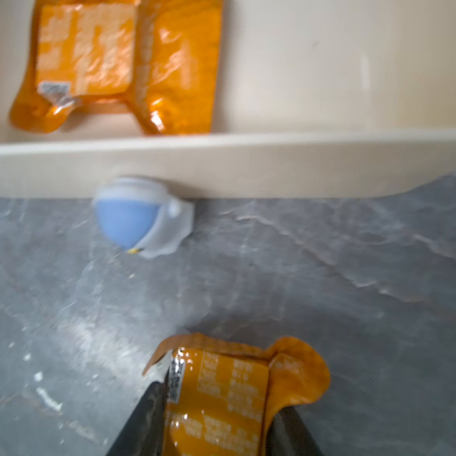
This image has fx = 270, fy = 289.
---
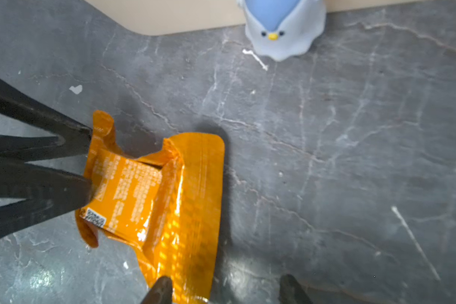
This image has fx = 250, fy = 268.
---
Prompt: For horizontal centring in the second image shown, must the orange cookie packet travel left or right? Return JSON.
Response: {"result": "right"}

